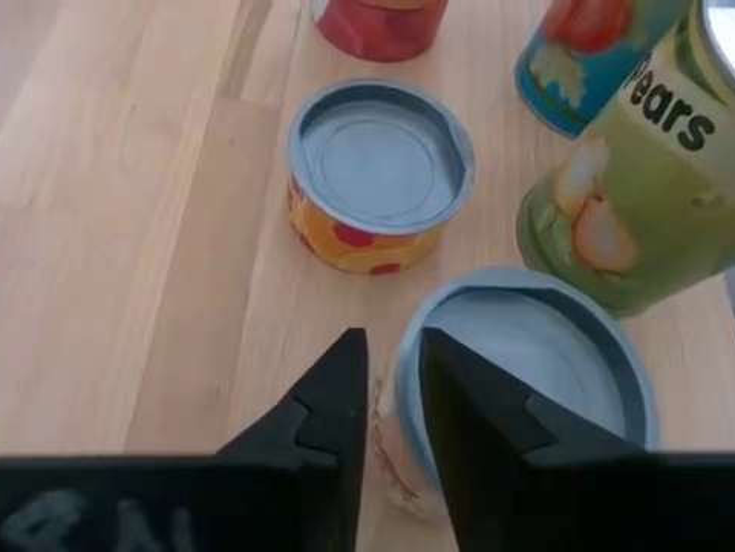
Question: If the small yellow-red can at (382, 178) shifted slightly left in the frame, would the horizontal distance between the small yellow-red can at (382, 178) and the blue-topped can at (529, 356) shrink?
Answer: No

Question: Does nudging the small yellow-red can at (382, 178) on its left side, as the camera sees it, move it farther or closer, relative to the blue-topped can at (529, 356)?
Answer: Closer

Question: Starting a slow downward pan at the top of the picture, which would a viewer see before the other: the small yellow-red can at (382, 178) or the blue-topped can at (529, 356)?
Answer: The small yellow-red can

